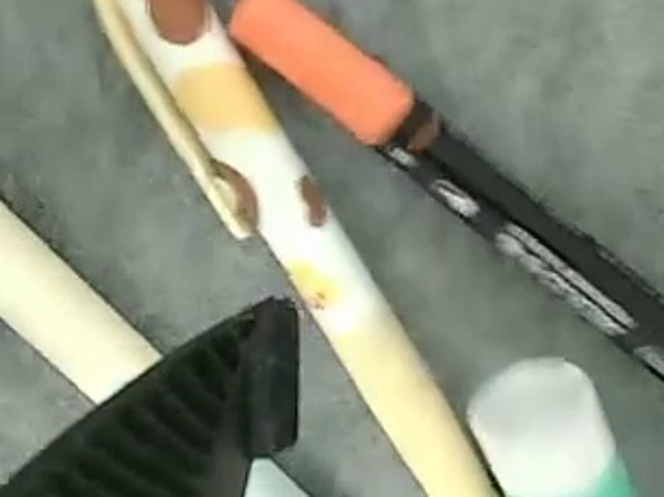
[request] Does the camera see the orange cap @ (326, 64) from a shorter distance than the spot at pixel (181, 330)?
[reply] Yes
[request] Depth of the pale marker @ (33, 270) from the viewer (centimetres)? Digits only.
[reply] 14.6
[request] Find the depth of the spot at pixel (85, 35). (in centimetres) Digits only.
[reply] 13.9
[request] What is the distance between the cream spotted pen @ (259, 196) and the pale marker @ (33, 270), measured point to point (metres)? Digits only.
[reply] 0.036
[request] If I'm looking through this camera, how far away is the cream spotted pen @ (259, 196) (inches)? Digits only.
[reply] 5.4
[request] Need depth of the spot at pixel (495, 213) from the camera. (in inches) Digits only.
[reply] 5.5
